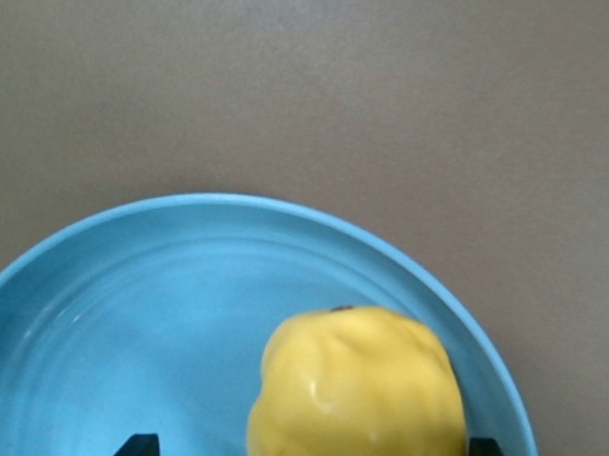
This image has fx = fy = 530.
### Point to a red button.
red button not visible

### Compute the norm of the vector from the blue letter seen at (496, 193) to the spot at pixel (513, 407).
not in the image

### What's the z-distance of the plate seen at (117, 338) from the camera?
~18.0 centimetres

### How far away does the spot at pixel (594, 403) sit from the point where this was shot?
~16.8 centimetres

